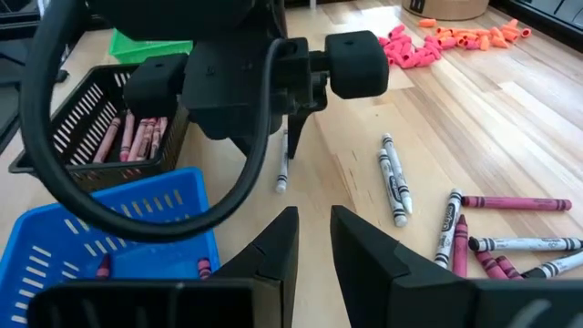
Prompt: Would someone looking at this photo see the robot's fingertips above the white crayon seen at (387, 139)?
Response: No

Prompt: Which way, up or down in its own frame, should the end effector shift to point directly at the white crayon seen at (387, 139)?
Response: Down

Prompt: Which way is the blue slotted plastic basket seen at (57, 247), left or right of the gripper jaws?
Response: Left

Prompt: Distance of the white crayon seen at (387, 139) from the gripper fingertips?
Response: 20.2 centimeters

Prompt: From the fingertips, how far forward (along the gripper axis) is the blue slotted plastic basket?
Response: 6.6 centimeters

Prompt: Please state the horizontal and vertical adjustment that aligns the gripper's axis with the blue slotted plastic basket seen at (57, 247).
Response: Left: 16.3 centimeters, down: 6.2 centimeters

